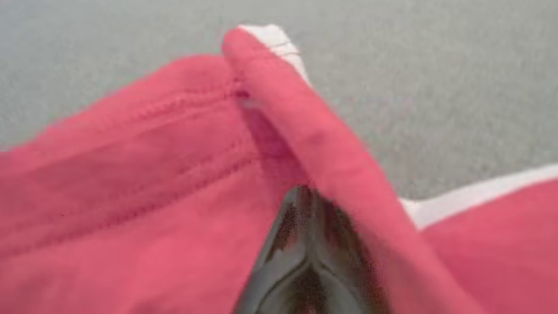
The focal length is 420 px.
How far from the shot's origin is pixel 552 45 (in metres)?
0.176

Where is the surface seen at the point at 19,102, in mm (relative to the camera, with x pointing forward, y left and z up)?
(225, 134, 28)

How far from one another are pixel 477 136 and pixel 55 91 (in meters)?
0.204

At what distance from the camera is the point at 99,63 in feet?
0.773

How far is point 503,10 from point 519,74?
0.199ft

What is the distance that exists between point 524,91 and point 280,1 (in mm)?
151

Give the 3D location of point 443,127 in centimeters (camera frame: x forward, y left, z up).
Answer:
(14.9, -6.0, 1.1)

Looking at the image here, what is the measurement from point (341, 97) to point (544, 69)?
0.084 meters

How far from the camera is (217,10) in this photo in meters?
0.258

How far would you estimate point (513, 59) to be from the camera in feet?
0.562

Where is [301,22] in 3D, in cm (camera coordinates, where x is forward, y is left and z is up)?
(22.7, -1.2, 7.3)

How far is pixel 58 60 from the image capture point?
250 millimetres

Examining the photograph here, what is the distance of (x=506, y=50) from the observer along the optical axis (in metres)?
0.178

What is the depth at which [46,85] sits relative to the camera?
231mm

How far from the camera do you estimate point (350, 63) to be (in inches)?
7.45

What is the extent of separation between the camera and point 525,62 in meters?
0.169

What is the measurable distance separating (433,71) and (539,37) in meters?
0.056
